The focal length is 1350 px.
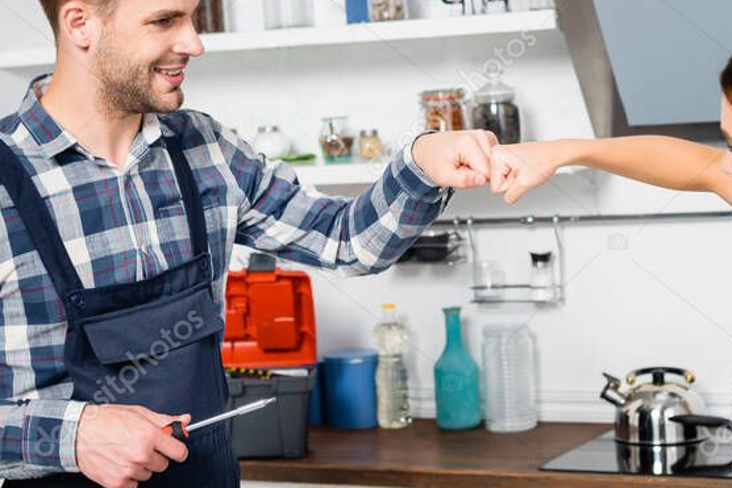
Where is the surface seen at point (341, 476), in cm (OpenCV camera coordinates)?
(-5, 46, 272)

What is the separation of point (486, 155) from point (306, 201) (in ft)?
1.22

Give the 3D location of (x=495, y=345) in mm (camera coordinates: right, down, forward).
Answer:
(292, 228, 3045)

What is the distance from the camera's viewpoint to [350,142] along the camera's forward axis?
3149mm

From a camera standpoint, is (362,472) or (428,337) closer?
(362,472)

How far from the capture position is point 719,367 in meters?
2.96

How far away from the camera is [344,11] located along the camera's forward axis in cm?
322

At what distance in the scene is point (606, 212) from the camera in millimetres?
3048

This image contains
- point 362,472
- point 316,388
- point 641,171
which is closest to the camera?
point 641,171

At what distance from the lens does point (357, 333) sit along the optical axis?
10.7 feet

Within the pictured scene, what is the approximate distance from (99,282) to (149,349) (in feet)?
0.37

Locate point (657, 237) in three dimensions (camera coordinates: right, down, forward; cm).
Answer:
(65, -1, 300)

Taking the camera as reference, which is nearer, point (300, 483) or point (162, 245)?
point (162, 245)

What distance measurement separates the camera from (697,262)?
117 inches

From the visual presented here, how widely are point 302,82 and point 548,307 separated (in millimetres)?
805

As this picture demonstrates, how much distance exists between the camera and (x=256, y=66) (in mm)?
3303

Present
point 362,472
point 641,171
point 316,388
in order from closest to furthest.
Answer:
point 641,171, point 362,472, point 316,388

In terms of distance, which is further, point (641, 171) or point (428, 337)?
point (428, 337)

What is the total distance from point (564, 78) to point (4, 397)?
1.68 meters

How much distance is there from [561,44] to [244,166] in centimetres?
119

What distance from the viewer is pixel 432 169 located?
5.99 ft

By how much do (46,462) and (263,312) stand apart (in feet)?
4.66

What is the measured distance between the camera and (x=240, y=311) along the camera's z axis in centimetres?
306
